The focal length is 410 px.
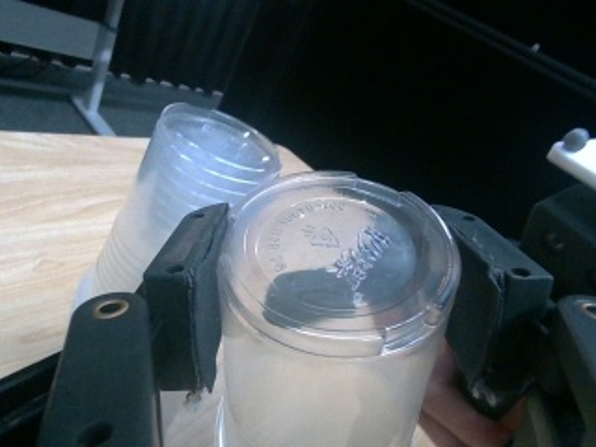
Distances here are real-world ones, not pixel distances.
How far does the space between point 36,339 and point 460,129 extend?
1170 mm

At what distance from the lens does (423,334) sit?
7.8 centimetres

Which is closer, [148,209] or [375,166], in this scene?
[148,209]

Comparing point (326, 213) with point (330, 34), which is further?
point (330, 34)

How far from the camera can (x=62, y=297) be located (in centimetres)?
28.1

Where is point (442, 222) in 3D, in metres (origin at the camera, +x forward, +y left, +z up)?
(0.092, -0.033, 0.000)

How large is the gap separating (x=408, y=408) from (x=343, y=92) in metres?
1.377

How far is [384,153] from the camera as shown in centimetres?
129.8

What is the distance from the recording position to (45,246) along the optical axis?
0.309 metres

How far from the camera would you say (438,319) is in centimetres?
7.9

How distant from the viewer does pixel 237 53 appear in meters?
2.632

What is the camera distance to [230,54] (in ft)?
8.536

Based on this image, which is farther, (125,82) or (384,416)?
(125,82)

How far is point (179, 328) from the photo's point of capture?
7.5 cm

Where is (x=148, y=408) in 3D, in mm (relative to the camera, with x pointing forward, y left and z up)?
(50, 19, -23)

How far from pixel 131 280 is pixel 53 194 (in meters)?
0.259

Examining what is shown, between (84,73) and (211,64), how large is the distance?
78.3 cm
